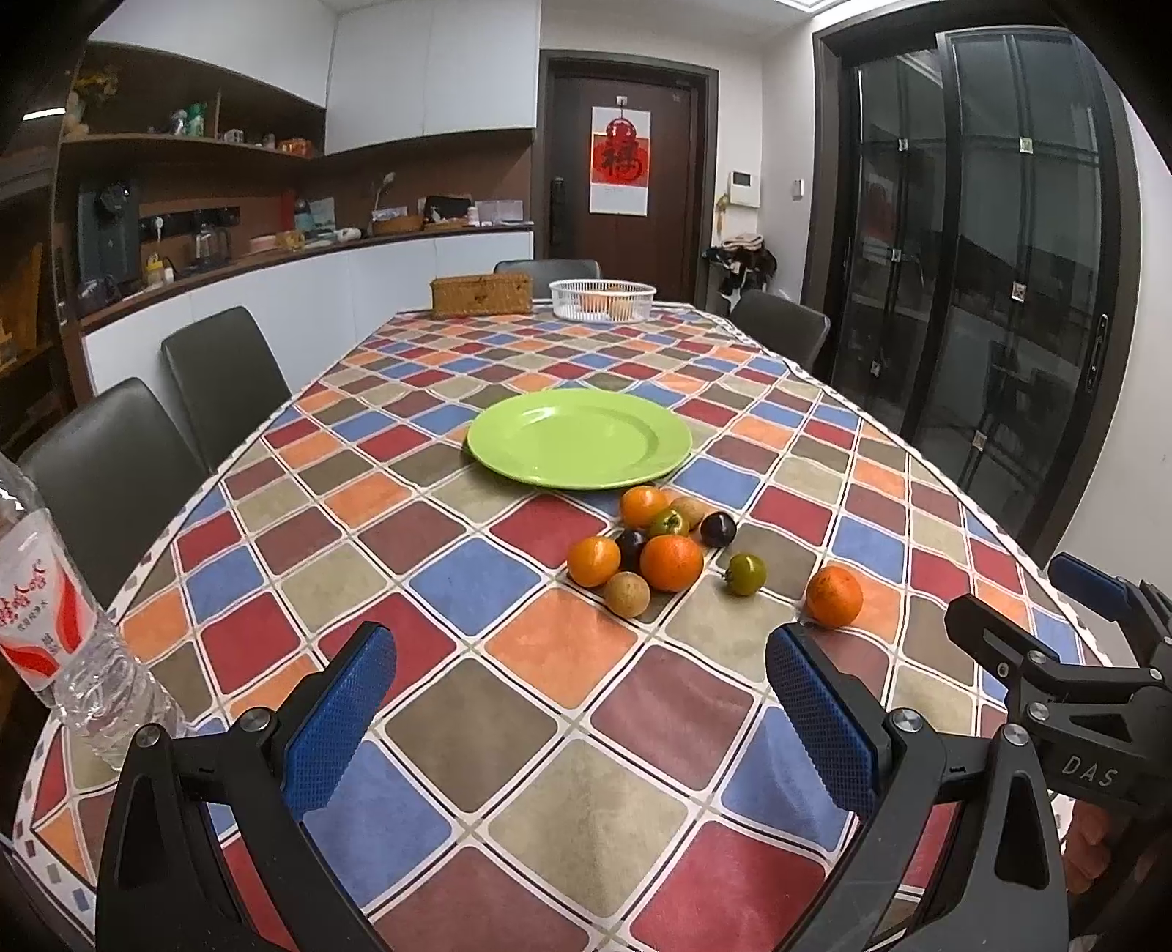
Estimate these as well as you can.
Q: If the robot picked up the round tan rough-skinned fruit at (628, 596) and carried it to the white basket at (584, 299), would that object end up farther from the camera or closer to it than where it started?
A: farther
Q: If someone slid the round tan rough-skinned fruit at (628, 596) over to the lime-green round plate at (576, 438), would it travel up or down in the frame?
A: up
Q: The round tan rough-skinned fruit at (628, 596) won't move. To reach it, does the white basket at (584, 299) go up or down in the image?
A: down
Q: Is the round tan rough-skinned fruit at (628, 596) under 11 mm wide?
A: No
Q: Imagine the robot picked up the round tan rough-skinned fruit at (628, 596) and placed it at the lime-green round plate at (576, 438). Would it have moved the object closer to the camera or farther from the camera?
A: farther
